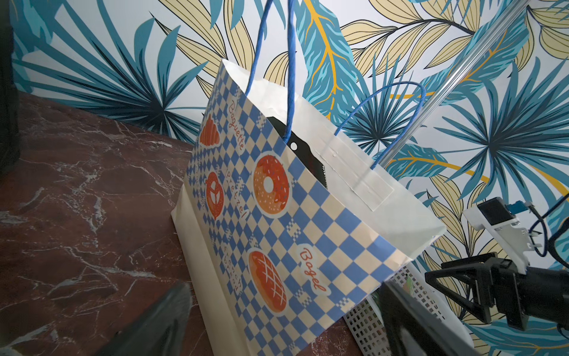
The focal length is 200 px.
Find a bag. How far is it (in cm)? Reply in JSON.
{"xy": [307, 241], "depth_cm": 13.9}
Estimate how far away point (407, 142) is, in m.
0.897
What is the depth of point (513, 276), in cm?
24.7
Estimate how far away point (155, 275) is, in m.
0.289
